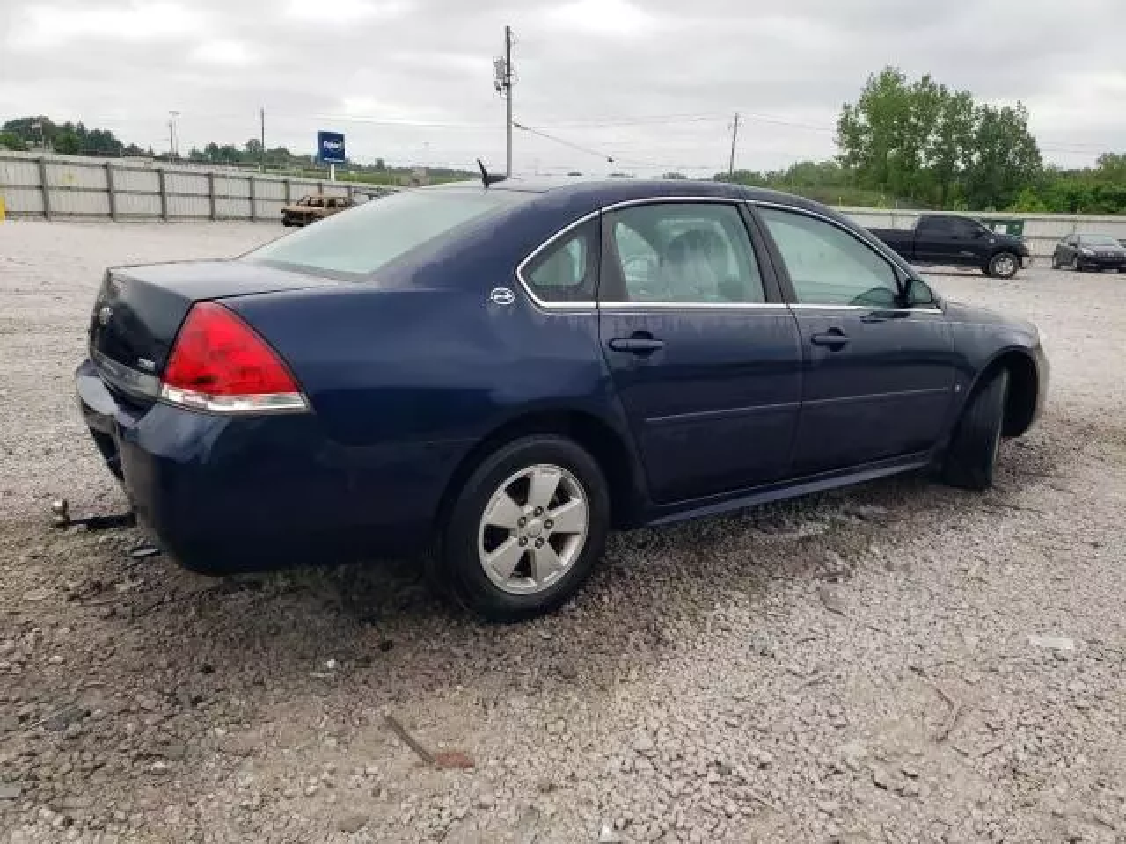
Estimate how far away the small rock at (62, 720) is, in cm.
250.2
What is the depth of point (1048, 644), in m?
3.191
